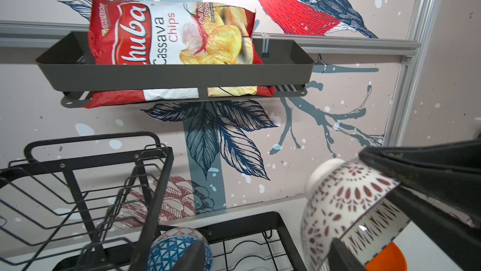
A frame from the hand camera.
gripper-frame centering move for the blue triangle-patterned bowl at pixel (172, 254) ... 15.0 cm left / 20.5 cm down
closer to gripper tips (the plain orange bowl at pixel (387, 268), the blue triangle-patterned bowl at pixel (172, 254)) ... blue triangle-patterned bowl
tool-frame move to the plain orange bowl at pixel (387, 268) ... 23.4 cm right / 28.4 cm down / 15.5 cm forward
